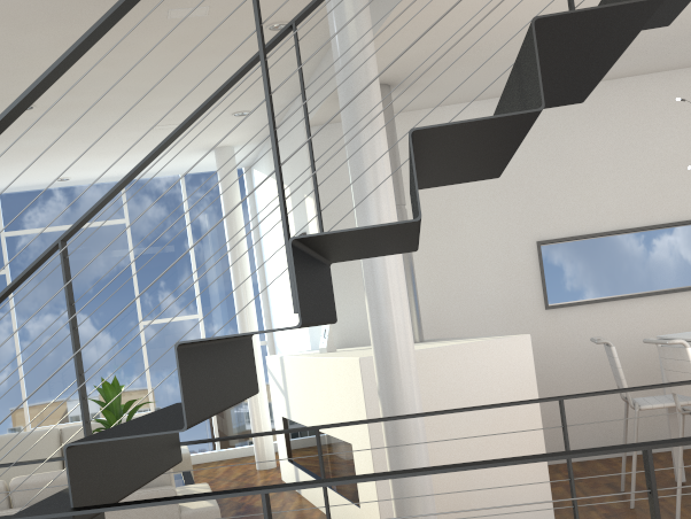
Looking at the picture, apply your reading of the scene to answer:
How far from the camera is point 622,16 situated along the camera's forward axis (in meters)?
1.98

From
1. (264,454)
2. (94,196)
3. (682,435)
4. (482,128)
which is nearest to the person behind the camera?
(482,128)

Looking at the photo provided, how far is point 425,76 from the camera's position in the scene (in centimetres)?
536

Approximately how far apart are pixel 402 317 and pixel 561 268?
2.92m

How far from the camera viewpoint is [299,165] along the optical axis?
653cm

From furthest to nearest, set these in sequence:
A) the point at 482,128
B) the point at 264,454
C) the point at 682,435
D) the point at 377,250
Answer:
the point at 264,454 → the point at 682,435 → the point at 377,250 → the point at 482,128

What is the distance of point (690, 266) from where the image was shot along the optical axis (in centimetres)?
614

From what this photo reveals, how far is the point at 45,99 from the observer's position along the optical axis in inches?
216

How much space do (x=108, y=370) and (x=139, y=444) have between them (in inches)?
237

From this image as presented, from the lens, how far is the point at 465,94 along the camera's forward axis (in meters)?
5.96

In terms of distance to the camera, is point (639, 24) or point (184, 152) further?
point (184, 152)

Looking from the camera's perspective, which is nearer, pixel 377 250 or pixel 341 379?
pixel 377 250

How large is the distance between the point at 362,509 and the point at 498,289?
208 centimetres

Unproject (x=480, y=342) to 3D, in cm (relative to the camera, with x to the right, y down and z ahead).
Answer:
(56, 35, 428)

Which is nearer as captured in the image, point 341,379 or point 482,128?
point 482,128

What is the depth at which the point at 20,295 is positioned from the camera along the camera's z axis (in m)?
8.15

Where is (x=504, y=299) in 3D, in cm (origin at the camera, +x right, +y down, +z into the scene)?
(94, 24, 611)

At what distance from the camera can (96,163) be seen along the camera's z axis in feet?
24.6

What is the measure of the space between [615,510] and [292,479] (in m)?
2.37

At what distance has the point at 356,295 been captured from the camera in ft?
20.2

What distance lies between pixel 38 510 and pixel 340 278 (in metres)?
4.04

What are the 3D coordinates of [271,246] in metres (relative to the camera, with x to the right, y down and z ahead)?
(-0.58, -0.10, 8.01)

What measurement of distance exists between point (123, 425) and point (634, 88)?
4671mm
